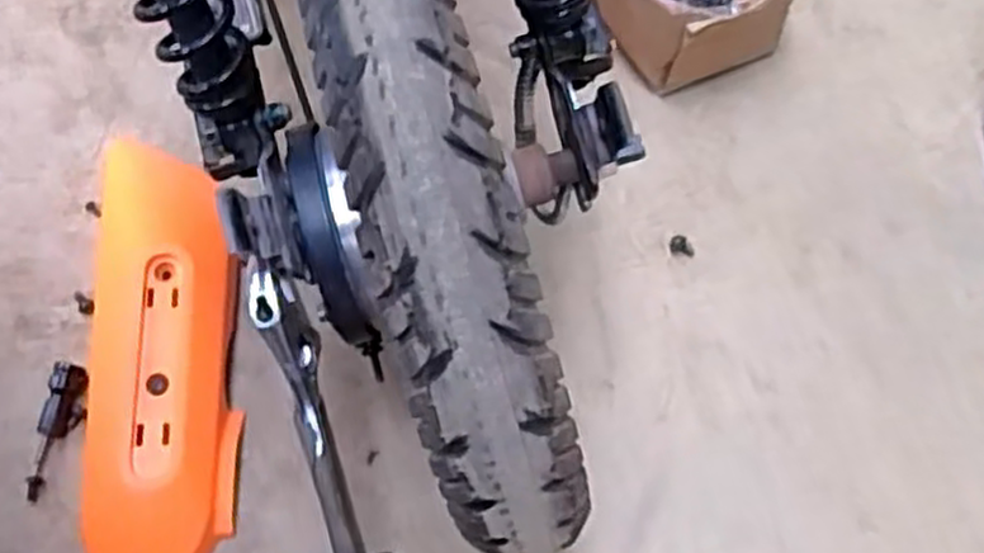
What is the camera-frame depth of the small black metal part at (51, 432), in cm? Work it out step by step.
Edges: (72, 363), (36, 502)
Real size parallel to the image plane: about 10.0 cm
Size in pixels = sqrt((72 - 36)^2 + (502 - 363)^2) = 144 px
Focal length: about 920 px
Distance from the camera = focal length * real size / size in pixels = 920 * 10.0 / 144 = 63.9 cm
